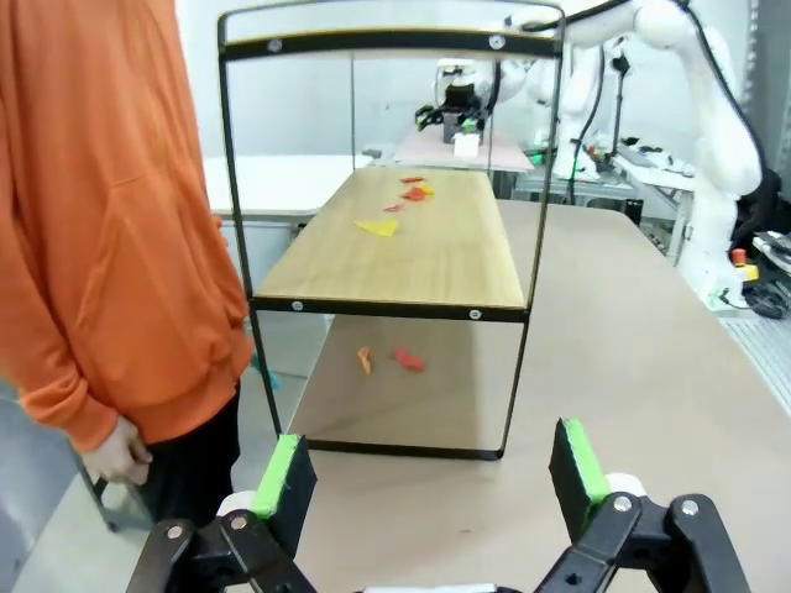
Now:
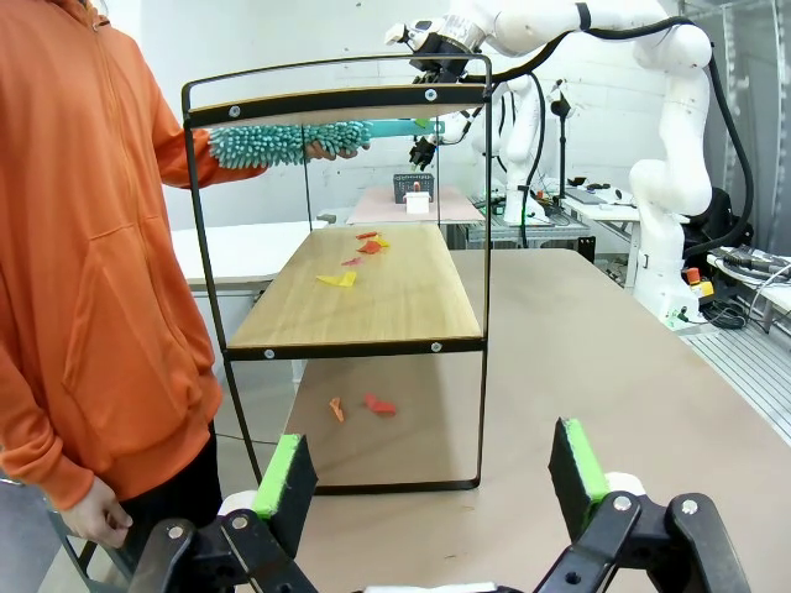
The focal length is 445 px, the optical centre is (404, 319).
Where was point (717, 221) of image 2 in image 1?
[766, 203]
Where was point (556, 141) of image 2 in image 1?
[613, 98]
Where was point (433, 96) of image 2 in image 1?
[498, 45]
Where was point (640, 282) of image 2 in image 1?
[685, 256]
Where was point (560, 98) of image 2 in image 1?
[620, 55]
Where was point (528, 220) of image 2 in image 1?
[578, 175]
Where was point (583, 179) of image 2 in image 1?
[636, 140]
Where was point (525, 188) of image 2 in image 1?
[578, 142]
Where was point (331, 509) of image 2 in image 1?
[349, 467]
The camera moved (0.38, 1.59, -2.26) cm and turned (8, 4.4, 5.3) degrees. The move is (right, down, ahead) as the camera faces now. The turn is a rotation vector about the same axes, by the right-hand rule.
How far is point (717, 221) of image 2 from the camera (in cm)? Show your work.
Same point in image 1: (766, 203)
Lens distortion: too large to triangulate
Depth ≈ 202.7 cm
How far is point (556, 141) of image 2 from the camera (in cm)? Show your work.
Same point in image 1: (613, 98)
Lens distortion: too large to triangulate
Depth ≈ 274.8 cm
